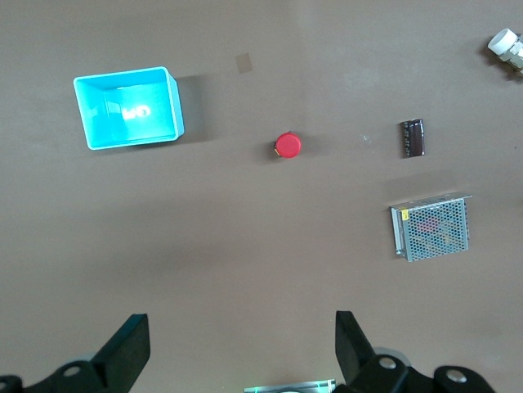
When the button is moved to the box seen at (127, 107), does it go right or left in the photo?

left

Does the button come in wider than 7 cm?

no

